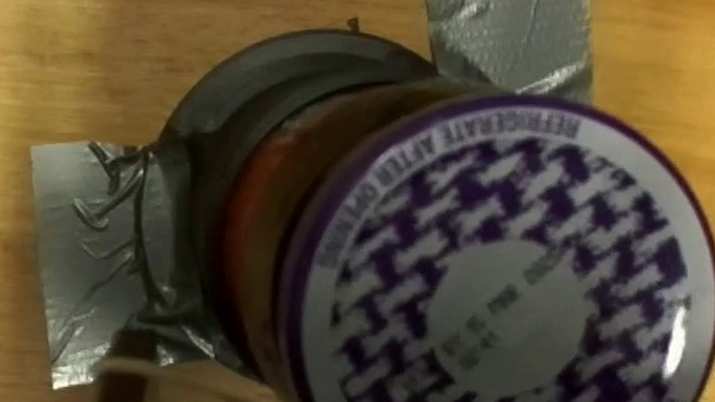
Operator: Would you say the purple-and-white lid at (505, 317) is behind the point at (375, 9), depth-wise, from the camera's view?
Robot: no
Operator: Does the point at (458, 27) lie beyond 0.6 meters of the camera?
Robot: no
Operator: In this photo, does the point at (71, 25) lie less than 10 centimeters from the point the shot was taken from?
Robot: no
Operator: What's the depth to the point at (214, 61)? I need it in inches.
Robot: 10.0 inches
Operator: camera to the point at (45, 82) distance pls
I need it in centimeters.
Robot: 24.3 centimeters
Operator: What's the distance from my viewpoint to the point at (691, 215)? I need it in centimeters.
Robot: 13.5 centimeters
